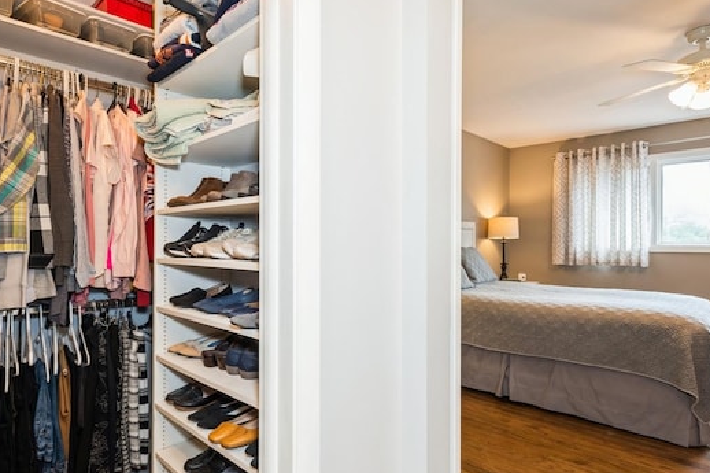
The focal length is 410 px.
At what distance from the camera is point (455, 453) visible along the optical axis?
0.91 m

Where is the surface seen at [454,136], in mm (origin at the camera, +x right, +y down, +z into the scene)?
(212, -213, 910)

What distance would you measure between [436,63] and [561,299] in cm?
257

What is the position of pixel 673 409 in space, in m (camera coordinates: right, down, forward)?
(1.75, 0.95, 2.32)

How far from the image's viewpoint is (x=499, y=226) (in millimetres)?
4936

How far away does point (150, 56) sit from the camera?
1687 mm

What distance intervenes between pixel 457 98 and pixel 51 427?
1734 millimetres

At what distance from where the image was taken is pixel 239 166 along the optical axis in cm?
162

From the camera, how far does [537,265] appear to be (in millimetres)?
5165

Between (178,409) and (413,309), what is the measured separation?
0.94 meters

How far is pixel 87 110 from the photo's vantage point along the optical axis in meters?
1.49

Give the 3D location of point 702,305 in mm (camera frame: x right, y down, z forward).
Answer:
(2364, 474, 2919)

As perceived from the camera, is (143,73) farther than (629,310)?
No

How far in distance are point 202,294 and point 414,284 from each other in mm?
862

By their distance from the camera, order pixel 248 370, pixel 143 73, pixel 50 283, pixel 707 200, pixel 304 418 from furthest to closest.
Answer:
pixel 707 200
pixel 143 73
pixel 50 283
pixel 248 370
pixel 304 418

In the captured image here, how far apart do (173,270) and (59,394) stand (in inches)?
25.1

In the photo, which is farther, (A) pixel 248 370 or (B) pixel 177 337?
(B) pixel 177 337

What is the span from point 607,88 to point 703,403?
236cm

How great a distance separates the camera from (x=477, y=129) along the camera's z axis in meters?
4.66

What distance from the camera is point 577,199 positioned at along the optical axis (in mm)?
4768

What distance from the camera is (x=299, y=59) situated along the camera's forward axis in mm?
737

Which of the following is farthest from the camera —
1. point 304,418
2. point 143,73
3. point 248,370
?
point 143,73

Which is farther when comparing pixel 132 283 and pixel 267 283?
pixel 132 283
